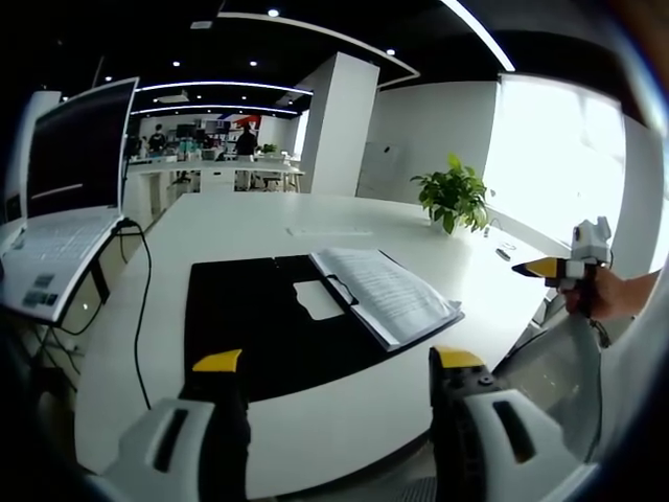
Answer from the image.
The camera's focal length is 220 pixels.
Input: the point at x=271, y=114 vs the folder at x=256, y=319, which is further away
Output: point at x=271, y=114
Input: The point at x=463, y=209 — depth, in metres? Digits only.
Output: 0.804
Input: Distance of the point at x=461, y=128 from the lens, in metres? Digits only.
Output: 2.260
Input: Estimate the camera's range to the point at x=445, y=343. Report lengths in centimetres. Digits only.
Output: 31.7
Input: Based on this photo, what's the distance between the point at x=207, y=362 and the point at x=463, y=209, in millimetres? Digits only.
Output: 960
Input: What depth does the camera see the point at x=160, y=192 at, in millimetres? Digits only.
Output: 2306
